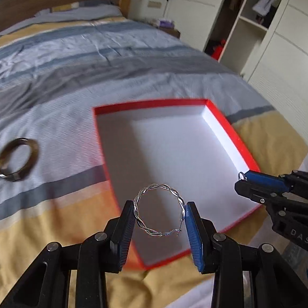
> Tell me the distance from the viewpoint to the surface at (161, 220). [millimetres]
approx. 182mm
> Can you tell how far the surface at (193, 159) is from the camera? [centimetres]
approx. 24.1cm
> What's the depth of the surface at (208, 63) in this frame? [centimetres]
approx. 53.4cm
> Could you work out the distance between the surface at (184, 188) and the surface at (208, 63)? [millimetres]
approx. 536mm
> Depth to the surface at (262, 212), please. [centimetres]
approx. 20.2cm
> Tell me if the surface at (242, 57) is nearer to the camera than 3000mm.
yes
